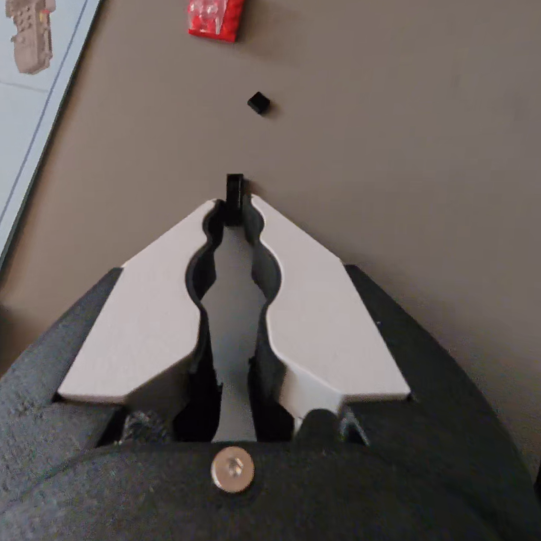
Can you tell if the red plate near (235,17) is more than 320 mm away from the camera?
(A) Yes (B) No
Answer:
B
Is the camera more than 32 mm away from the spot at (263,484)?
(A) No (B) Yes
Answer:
B
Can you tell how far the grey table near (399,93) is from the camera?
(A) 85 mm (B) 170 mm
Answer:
B
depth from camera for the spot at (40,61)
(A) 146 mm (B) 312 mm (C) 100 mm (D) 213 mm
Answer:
A
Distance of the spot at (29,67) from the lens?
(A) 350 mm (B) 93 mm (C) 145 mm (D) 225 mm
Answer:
C
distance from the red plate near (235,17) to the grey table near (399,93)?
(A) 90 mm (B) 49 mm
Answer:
A
